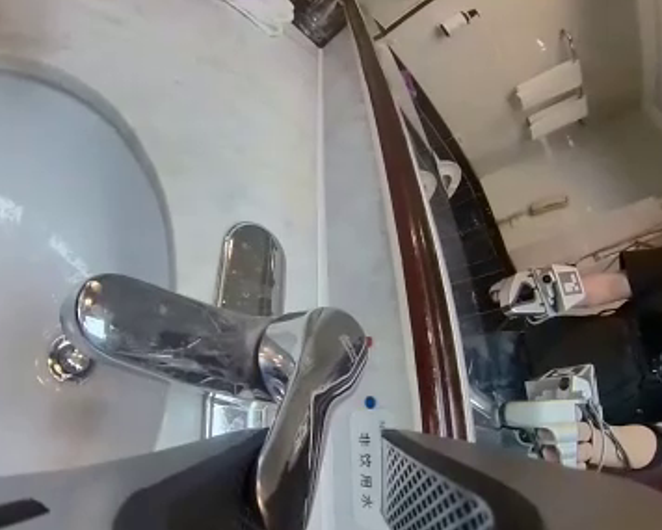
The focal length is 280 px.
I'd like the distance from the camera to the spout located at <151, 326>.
about 96 mm
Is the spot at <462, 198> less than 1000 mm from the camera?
no
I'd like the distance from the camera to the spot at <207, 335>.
about 122 mm
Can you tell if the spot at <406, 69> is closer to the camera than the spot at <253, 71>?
no
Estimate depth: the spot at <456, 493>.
about 57 mm
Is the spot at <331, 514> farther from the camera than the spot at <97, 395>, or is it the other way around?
the spot at <331, 514>
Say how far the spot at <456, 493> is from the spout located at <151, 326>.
about 116 mm
